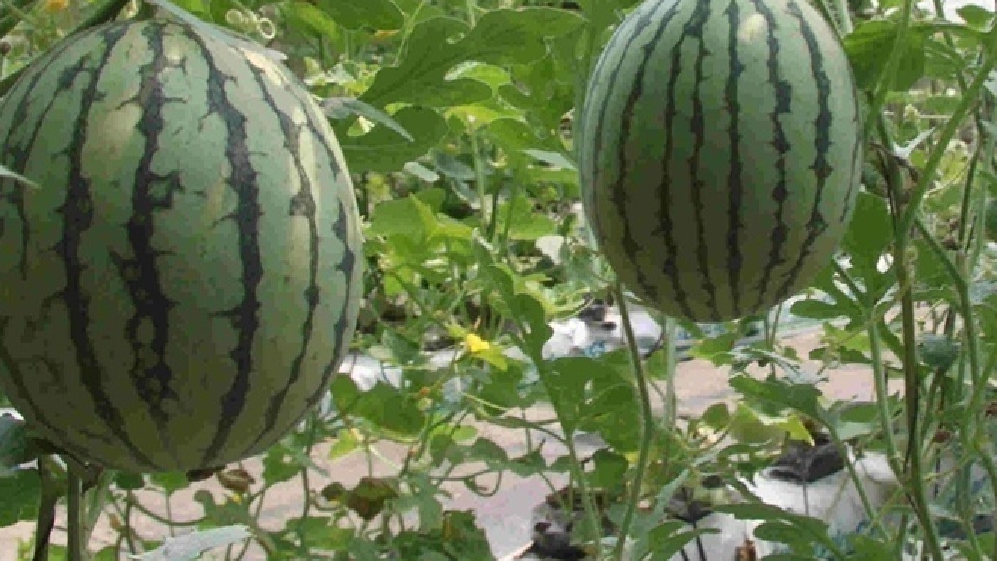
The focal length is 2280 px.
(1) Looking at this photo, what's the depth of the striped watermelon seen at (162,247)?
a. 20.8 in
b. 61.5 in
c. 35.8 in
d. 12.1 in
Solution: c.
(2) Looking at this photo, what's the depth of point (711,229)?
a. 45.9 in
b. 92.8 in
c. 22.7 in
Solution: a.
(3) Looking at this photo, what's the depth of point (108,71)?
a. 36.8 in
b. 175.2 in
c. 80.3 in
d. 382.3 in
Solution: a.
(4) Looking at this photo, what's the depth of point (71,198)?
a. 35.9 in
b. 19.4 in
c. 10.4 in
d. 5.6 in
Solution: a.
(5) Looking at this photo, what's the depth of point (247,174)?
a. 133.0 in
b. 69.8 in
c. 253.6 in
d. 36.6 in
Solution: d.
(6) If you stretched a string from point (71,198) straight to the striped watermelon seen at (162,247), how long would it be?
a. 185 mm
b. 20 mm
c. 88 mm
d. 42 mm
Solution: d.
